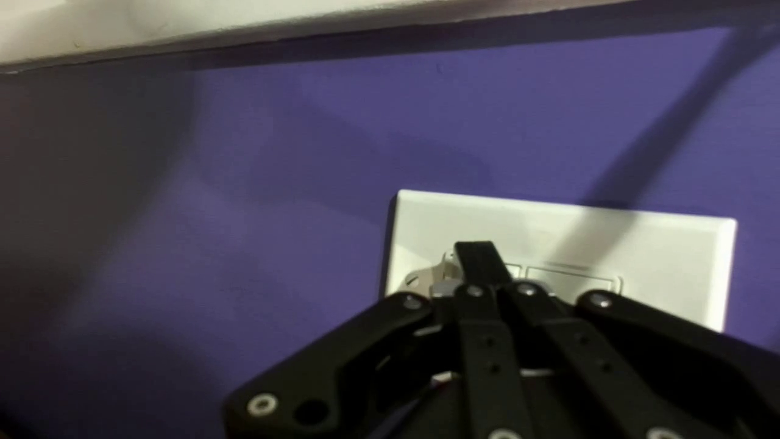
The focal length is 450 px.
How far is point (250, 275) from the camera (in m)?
0.250
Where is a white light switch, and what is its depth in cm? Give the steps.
Location: (561, 240)
Edge pixels: (387, 238), (730, 275)
Size in the image = sqrt((730 - 387)^2 + (275 - 238)^2) = 345 px
True size ≈ 12.6 cm
Distance = focal length * true size / size in the image = 450 * 12.6 / 345 = 16.4 cm
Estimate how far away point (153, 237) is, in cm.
29.3
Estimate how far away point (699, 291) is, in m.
0.145
